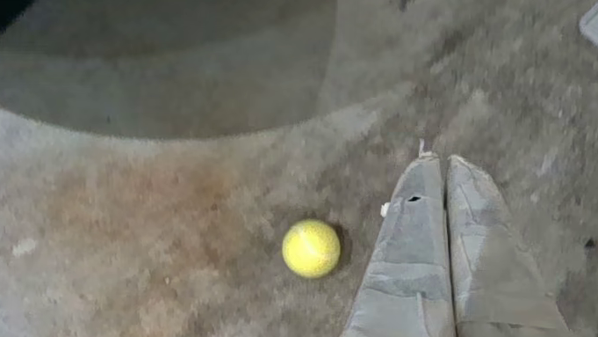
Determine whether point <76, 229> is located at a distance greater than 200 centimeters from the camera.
No.
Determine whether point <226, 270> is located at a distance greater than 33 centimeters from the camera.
Yes.
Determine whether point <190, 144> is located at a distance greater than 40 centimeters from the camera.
Yes.
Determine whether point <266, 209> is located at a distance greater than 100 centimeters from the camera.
No.
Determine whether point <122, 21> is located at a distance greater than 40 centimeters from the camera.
Yes.
